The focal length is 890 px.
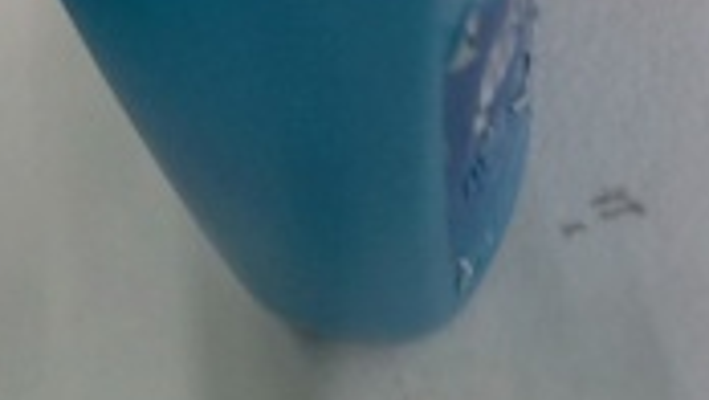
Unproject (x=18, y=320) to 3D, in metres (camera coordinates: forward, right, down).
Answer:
(0.177, -0.069, 0.024)

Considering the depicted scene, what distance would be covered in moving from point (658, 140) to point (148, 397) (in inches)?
4.33

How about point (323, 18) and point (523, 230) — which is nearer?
point (323, 18)

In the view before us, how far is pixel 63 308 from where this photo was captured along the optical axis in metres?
0.177

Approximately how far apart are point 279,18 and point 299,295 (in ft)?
0.238

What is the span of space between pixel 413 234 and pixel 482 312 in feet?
0.182

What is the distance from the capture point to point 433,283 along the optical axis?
0.141m

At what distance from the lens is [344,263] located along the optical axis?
0.407 ft

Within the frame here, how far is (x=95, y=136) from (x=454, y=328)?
0.285ft

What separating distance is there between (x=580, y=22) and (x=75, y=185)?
0.113 metres

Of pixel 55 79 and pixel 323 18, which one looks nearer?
pixel 323 18

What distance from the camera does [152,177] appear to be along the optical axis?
0.611 ft

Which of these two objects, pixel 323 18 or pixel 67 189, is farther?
pixel 67 189

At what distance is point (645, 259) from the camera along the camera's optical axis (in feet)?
0.558

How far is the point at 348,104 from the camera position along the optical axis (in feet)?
0.285

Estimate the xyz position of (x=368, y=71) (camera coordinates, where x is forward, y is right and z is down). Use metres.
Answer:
(0.083, 0.001, -0.012)

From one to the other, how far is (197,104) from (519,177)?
0.095 metres

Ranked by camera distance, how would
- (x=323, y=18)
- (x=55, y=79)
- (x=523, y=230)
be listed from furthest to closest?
(x=55, y=79) > (x=523, y=230) > (x=323, y=18)

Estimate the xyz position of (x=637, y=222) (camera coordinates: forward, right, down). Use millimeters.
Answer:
(173, 52, 4)

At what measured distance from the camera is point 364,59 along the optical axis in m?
0.081

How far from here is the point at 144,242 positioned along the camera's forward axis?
0.594ft

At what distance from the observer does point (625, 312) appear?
0.547 feet

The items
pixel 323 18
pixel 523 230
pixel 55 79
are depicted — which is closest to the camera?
pixel 323 18
